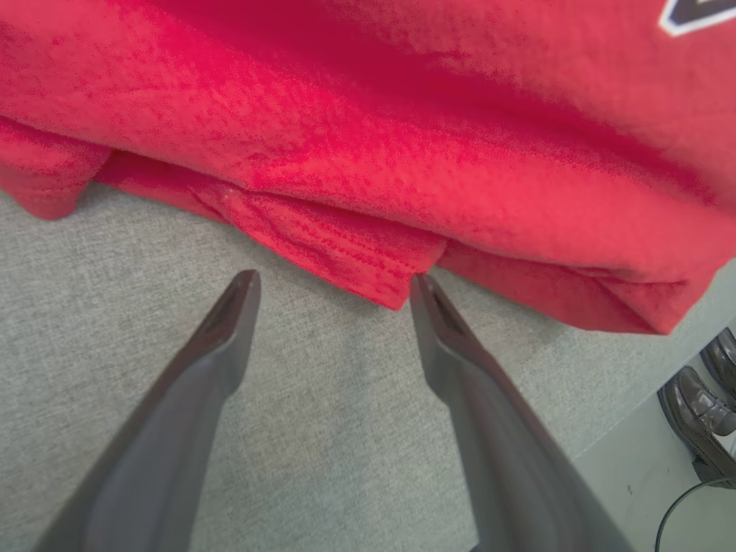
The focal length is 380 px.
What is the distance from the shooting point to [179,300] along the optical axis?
12.3 cm

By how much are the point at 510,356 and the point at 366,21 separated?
0.529ft

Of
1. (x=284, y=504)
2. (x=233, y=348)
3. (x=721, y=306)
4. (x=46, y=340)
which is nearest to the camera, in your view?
(x=233, y=348)

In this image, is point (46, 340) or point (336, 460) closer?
point (46, 340)

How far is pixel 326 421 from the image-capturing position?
143 mm

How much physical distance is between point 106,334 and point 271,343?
55 mm

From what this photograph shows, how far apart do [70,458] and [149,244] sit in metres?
0.07

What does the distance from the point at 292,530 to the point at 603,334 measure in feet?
0.66

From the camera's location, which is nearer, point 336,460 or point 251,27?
point 251,27

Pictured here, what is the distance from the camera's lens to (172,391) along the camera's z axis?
0.07 m

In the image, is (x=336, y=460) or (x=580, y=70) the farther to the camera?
(x=336, y=460)

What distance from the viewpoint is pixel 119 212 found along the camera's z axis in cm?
11.9

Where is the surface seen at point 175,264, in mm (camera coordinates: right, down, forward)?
(-67, -4, 124)

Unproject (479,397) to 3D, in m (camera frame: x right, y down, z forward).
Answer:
(0.021, 0.023, 0.074)

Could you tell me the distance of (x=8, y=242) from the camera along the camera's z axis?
102 mm

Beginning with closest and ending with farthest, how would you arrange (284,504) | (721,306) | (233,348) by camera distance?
(233,348), (284,504), (721,306)

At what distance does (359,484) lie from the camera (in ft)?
0.49

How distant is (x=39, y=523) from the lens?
0.319 feet

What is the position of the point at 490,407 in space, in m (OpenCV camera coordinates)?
(0.022, 0.024, 0.072)

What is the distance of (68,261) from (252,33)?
3.57 inches

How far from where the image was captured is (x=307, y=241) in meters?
0.12

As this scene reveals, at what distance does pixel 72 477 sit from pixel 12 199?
9.0cm

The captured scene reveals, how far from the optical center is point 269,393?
0.439 feet
